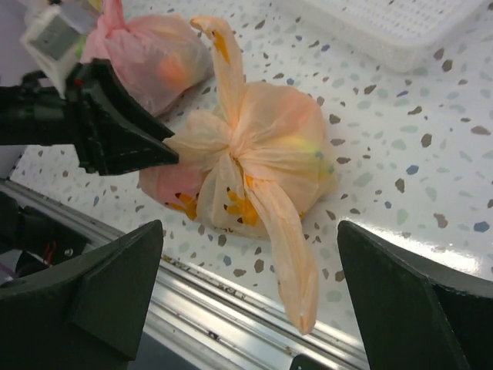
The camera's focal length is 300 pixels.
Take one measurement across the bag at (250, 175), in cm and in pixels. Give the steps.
True size: about 20.9 cm
Endpoints: (206, 225), (316, 103)
Size in pixels = sqrt((316 - 206)^2 + (225 - 103)^2) = 164 px
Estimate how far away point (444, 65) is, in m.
0.423
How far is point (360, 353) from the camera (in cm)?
34.6
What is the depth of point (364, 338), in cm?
11.4
